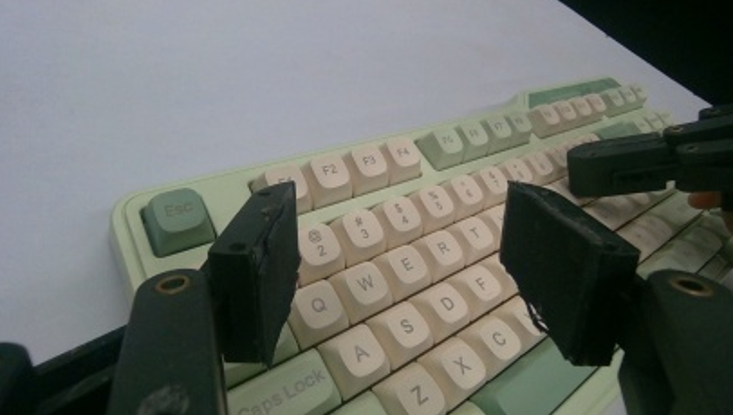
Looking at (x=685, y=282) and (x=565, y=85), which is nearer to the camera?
(x=685, y=282)

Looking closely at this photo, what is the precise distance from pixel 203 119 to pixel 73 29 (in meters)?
0.103

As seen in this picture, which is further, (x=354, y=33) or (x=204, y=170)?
(x=354, y=33)

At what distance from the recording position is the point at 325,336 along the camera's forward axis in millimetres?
122

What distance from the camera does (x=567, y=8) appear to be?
0.517 m

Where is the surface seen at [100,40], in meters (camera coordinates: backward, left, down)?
(-0.224, 0.155, -0.097)

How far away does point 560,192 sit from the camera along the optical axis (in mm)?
200

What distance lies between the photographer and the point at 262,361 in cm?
7.3

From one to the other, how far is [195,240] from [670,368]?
0.122m

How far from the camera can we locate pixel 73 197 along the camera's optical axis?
0.521ft

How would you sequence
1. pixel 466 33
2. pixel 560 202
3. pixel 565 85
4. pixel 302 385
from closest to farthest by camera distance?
pixel 560 202 → pixel 302 385 → pixel 565 85 → pixel 466 33

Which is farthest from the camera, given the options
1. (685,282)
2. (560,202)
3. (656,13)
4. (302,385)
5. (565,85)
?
(656,13)

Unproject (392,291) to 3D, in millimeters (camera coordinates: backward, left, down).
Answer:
(-140, -9, 30)

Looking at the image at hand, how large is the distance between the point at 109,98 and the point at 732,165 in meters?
0.289

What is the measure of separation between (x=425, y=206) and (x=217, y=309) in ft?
0.354

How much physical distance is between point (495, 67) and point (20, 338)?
1.169 ft

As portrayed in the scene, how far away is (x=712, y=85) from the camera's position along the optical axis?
0.474 meters

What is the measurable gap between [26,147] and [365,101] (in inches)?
7.03

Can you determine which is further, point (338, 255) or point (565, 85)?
point (565, 85)

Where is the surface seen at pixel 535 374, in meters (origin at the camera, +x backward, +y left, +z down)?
(-0.135, -0.058, 0.057)

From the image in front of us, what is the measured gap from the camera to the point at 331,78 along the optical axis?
0.263 meters

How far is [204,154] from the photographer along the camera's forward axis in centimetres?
19.2

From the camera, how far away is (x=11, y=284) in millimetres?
133
